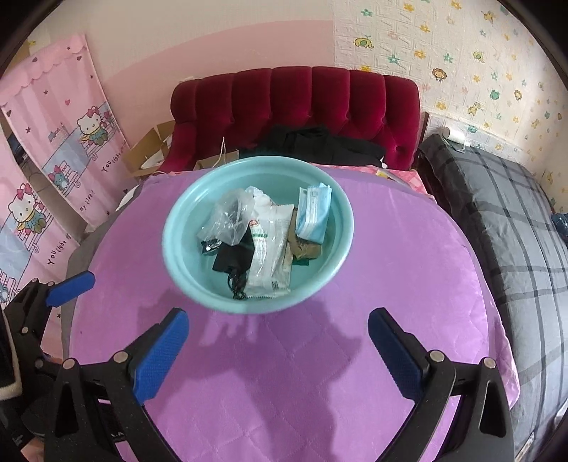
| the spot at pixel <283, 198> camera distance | 390 mm |
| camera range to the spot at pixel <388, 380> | 229 mm |
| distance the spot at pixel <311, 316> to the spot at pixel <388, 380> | 150 mm |
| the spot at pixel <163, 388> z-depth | 249 mm |
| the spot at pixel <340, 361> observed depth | 258 mm |
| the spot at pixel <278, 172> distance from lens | 367 mm |
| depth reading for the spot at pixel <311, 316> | 301 mm |
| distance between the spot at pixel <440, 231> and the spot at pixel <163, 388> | 558 mm |
